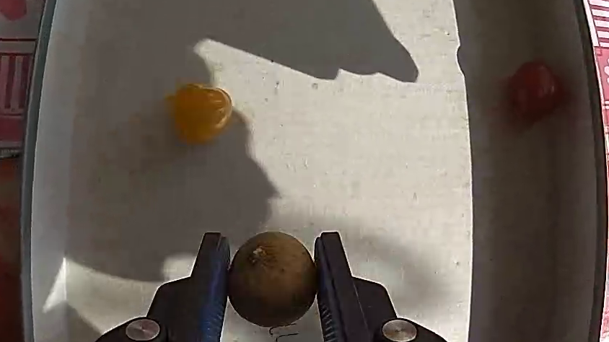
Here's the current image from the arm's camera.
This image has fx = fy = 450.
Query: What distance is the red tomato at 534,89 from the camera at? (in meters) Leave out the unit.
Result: 0.160
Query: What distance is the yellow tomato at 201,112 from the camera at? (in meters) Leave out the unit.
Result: 0.152
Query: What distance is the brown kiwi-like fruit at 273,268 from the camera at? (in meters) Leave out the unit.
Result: 0.110
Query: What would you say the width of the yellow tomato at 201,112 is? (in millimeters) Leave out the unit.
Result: 21
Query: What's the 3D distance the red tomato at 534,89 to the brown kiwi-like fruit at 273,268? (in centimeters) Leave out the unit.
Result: 12.9
